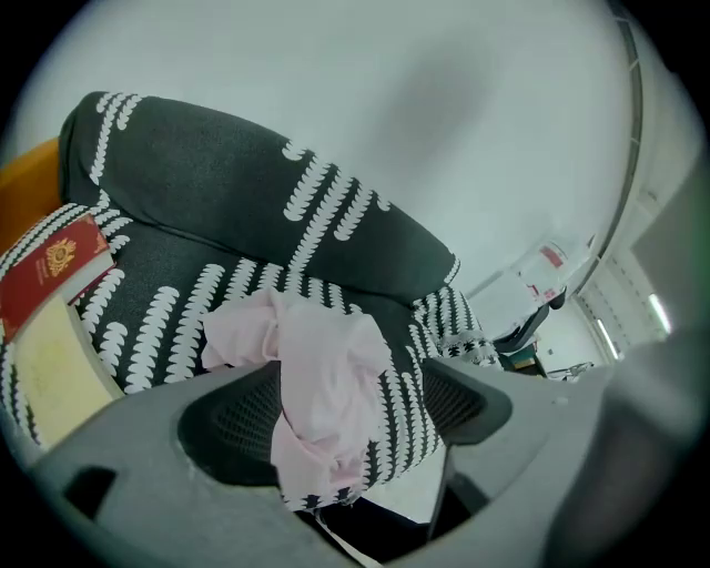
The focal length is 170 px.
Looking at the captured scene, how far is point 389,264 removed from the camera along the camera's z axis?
559 mm

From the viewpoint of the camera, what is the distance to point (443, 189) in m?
0.476

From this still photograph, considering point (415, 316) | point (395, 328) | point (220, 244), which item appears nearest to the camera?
point (220, 244)

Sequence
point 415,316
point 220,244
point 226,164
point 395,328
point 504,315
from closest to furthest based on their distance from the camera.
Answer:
point 226,164 < point 220,244 < point 395,328 < point 415,316 < point 504,315

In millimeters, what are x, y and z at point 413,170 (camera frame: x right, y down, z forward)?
(168, -321, 423)

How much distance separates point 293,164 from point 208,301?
34.6 centimetres

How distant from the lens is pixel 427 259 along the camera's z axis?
607 millimetres

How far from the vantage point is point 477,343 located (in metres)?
0.531

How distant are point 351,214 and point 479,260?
74.8cm

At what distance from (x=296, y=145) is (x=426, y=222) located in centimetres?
47.2

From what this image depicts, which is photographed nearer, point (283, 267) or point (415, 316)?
point (283, 267)

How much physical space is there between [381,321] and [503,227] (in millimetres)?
739

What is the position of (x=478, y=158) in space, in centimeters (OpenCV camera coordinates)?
(40.1, -40.0, 40.0)

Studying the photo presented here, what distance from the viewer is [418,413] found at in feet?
1.225

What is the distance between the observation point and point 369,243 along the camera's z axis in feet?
1.603

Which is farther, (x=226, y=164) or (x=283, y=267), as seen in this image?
(x=283, y=267)

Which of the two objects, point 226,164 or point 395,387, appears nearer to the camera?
point 226,164

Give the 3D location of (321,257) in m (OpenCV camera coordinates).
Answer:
(-0.097, -0.065, 0.470)

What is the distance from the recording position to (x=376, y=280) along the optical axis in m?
0.579

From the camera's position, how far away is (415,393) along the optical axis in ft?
1.364

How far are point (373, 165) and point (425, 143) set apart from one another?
0.537 ft

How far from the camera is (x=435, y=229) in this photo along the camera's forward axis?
58.5 cm

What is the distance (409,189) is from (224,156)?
0.493m
